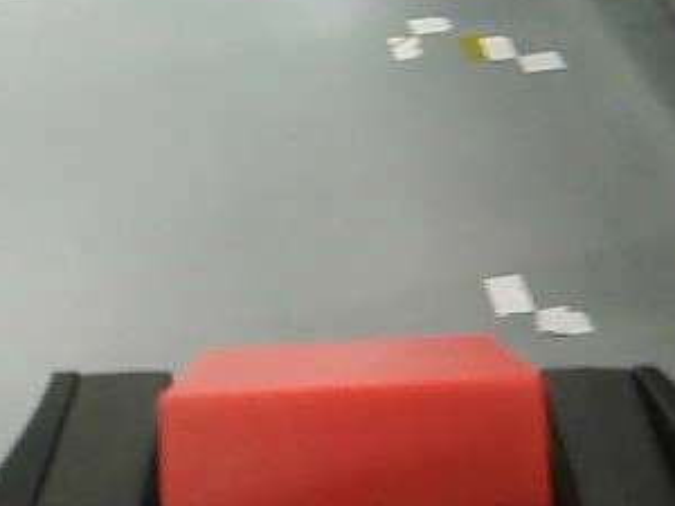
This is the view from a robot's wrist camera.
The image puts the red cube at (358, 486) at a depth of 0.3ft.
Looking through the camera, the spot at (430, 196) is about 5.3ft away.
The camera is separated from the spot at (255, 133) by 5.7ft.
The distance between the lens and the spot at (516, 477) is 0.3ft.
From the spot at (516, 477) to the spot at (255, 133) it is 5.4ft.
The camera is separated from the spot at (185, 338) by 4.7ft.
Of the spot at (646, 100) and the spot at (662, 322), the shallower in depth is the spot at (662, 322).
